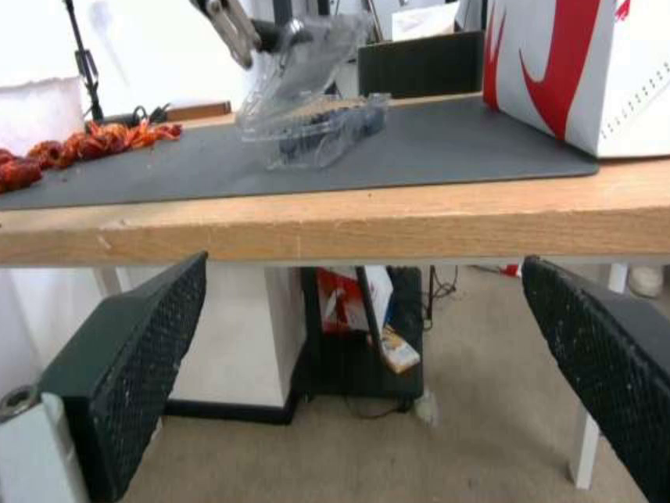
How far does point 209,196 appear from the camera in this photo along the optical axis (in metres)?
0.309

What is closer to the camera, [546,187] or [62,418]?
[62,418]

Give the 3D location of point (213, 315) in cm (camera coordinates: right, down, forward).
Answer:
(-37.2, 14.8, 115.6)

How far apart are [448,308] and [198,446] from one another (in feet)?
3.367

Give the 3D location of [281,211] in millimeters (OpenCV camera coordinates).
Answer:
(-37, -20, 262)

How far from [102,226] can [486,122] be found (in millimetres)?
387

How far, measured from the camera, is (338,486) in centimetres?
100.4

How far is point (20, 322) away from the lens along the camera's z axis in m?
1.220

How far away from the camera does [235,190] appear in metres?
0.314

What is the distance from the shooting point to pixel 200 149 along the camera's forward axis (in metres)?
0.506

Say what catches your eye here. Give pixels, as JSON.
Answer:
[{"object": "clamshell", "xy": [309, 126]}]

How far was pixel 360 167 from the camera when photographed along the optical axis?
32.4 centimetres

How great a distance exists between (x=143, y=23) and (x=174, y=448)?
913 millimetres

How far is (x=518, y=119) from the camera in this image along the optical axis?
40.6cm

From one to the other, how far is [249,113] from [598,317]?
291 millimetres

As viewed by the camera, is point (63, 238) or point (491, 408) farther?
point (491, 408)

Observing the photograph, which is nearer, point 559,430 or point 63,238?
point 63,238

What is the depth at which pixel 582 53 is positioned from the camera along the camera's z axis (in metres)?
0.266
